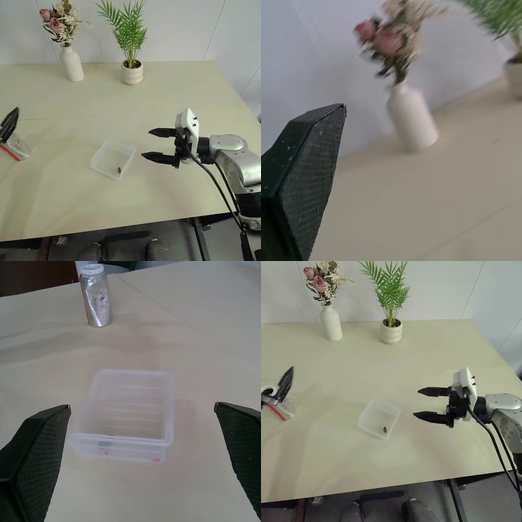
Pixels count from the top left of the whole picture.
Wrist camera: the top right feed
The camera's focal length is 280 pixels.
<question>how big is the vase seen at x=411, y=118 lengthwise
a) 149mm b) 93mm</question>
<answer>a</answer>
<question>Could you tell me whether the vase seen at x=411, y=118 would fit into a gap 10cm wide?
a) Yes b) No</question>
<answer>a</answer>
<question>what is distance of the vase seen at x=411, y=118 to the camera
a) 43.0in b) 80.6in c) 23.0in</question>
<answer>c</answer>
